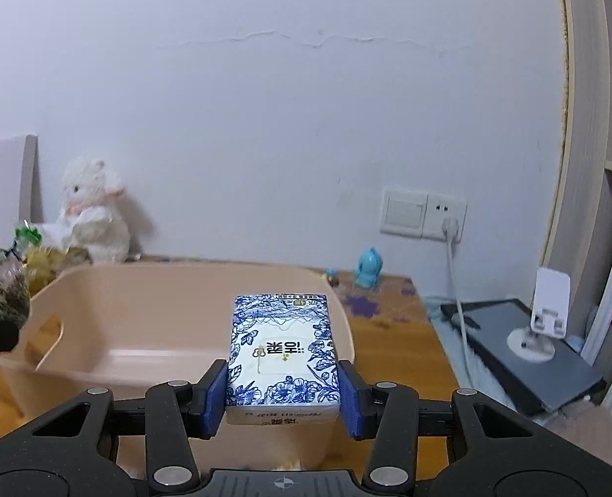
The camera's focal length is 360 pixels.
<question>Camera distance of the phone stand at pixel (541,321)? In cm, please. Digits only.</question>
<answer>48.8</answer>
<question>depth check: the blue-and-white floral tissue pack at pixel (283,353) vs the bin at pixel (148,328), which is farther</question>
<answer>bin</answer>
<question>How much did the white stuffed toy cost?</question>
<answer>I can't tell its price from a photo</answer>
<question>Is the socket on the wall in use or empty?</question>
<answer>In use, something's plugged in</answer>
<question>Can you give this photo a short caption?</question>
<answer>Gripper holding a blue-and-white floral pack</answer>
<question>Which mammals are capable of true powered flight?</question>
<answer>Bats</answer>
